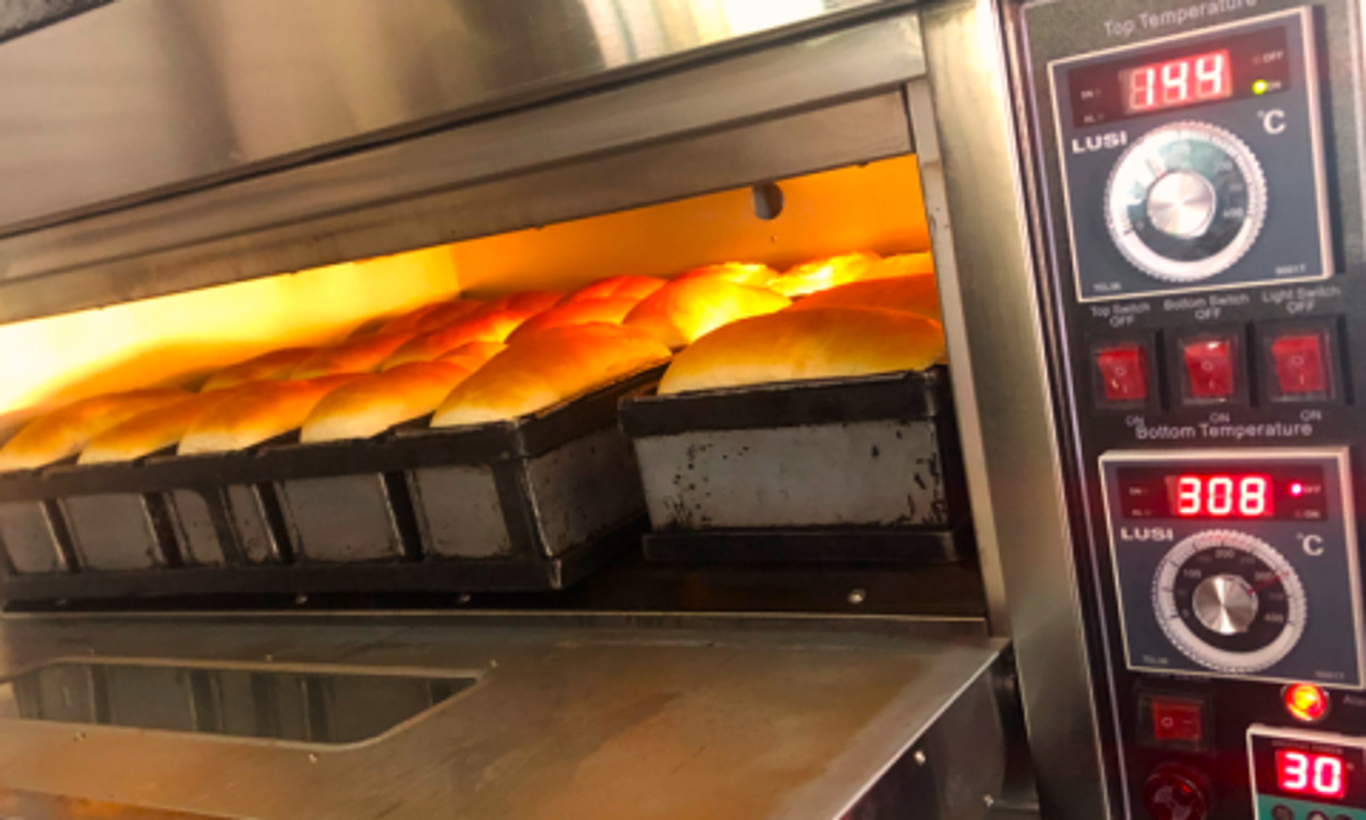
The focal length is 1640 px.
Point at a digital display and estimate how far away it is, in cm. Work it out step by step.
Pixel: (1179, 78)
Opposite edges: (1071, 98), (1287, 55)
Size in the image = sqrt((1287 - 1071)**2 + (98 - 55)**2) = 220 px
Real size ~ 8.4 cm
Distance from the camera = focal length * real size / size in the image = 1640 * 8.4 / 220 = 62.6 cm
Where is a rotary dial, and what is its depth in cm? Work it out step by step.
Pixel: (1185, 200)
Opposite edges: (1122, 251), (1250, 149)
Size in the image = sqrt((1250 - 1122)**2 + (251 - 149)**2) = 164 px
Real size ~ 6.3 cm
Distance from the camera = focal length * real size / size in the image = 1640 * 6.3 / 164 = 63.0 cm
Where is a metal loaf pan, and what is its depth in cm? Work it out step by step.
Pixel: (803, 471)
Opposite edges: (641, 471), (960, 471)
Size in the image = 960 - 641 = 319 px
Real size ~ 16.5 cm
Distance from the camera = focal length * real size / size in the image = 1640 * 16.5 / 319 = 84.8 cm
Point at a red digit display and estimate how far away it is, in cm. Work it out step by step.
Pixel: (1176, 83)
Opposite edges: (1125, 92), (1230, 72)
Size in the image = sqrt((1230 - 1125)**2 + (92 - 72)**2) = 107 px
Real size ~ 4.1 cm
Distance from the camera = focal length * real size / size in the image = 1640 * 4.1 / 107 = 62.8 cm
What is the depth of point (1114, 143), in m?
0.638
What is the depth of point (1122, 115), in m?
0.634
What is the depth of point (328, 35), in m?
0.806
